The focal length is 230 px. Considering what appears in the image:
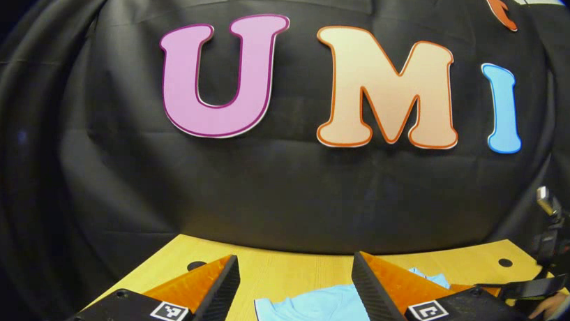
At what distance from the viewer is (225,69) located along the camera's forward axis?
0.440 metres

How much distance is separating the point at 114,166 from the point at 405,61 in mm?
800

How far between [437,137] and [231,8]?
60.4cm

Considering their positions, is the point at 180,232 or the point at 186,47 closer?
the point at 186,47

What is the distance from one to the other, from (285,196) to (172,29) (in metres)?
0.572

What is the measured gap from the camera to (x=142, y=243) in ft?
1.701

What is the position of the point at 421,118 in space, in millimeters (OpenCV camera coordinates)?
(291, -104, 409)

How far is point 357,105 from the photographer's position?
42.1cm

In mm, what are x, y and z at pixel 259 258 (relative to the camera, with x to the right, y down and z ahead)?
(-62, 260, 475)

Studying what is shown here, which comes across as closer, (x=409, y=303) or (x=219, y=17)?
(x=409, y=303)

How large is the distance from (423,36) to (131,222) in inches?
37.99

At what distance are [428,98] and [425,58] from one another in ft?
0.376

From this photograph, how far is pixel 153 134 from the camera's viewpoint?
1.554ft

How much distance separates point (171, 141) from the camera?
1.554 ft

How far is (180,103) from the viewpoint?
454mm

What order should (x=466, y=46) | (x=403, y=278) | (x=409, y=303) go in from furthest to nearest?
(x=466, y=46), (x=403, y=278), (x=409, y=303)

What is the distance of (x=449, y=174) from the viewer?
41.1 centimetres

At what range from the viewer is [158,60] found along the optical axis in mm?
453

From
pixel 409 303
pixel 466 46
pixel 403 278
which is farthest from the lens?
pixel 466 46

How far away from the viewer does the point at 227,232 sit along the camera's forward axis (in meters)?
0.520

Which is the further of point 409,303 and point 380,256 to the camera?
point 380,256

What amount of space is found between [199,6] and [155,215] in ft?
2.169

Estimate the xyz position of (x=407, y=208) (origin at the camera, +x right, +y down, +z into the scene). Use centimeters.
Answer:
(27.9, 12.5, 44.2)
